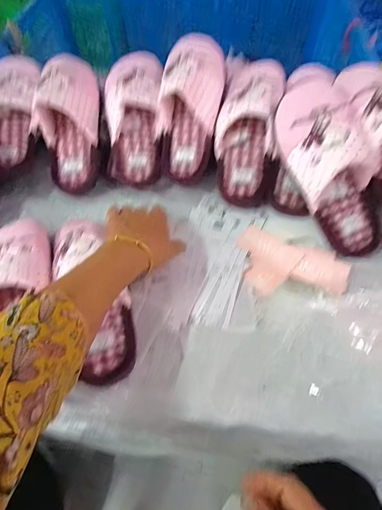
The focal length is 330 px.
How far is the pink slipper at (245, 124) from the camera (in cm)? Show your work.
Edge pixels: (256, 60), (237, 205)
Physical size across the line of sight ≈ 24.0 cm
Size in pixels = √((256 − 237)² + (205 − 60)²) = 146 px
Distance = focal length × physical size ÷ size in pixels = 330 × 24.0 ÷ 146 = 54.2 cm
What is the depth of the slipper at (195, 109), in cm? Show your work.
Edge pixels: (203, 34), (174, 181)
Physical size across the line of sight ≈ 25.1 cm
Size in pixels = √((203 − 174)² + (181 − 34)²) = 150 px
Distance = focal length × physical size ÷ size in pixels = 330 × 25.1 ÷ 150 = 55.2 cm
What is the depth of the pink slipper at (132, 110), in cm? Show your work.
Edge pixels: (134, 51), (129, 185)
Physical size across the line of sight ≈ 23.6 cm
Size in pixels = √((134 − 129)² + (185 − 51)²) = 134 px
Distance = focal length × physical size ÷ size in pixels = 330 × 23.6 ÷ 134 = 58.1 cm
